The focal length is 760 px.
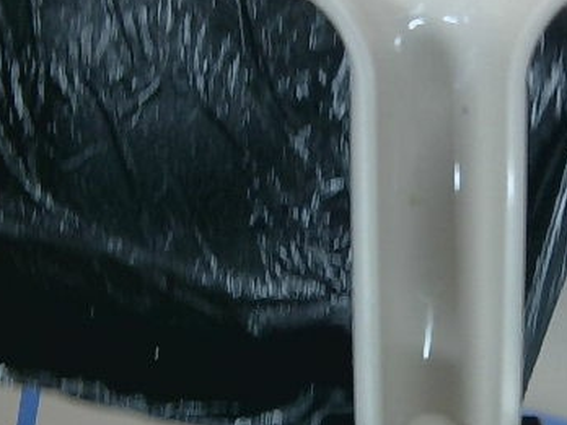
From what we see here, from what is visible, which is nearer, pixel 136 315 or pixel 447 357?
pixel 447 357

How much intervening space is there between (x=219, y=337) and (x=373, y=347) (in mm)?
277

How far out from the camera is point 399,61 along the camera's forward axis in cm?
14.2

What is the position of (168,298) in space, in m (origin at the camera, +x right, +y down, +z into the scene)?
(-0.059, 0.045, 0.406)

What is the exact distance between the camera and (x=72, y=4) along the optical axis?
387mm

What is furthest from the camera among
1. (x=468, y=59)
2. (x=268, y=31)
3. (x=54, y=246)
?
(x=54, y=246)

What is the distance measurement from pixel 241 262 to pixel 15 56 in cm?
14.7

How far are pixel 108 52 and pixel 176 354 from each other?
0.155 metres

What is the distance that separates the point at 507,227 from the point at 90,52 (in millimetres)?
301

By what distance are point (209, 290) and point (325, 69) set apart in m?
0.128

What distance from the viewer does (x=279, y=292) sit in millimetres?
402

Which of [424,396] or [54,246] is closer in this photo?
[424,396]

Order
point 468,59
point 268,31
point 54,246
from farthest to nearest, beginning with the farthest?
point 54,246
point 268,31
point 468,59

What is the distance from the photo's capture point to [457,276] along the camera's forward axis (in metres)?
0.142

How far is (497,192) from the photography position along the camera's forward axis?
0.441 ft

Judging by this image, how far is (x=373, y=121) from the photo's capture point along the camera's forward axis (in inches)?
5.36

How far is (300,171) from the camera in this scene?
0.394m

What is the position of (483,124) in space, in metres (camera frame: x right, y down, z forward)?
(0.036, -0.016, 0.137)

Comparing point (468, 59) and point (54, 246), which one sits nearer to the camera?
point (468, 59)

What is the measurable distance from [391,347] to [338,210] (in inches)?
10.04

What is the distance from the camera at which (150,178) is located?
15.74 inches

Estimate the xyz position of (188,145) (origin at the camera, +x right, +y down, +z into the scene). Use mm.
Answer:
(-47, -33, 396)

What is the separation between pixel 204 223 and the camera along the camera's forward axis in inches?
15.79
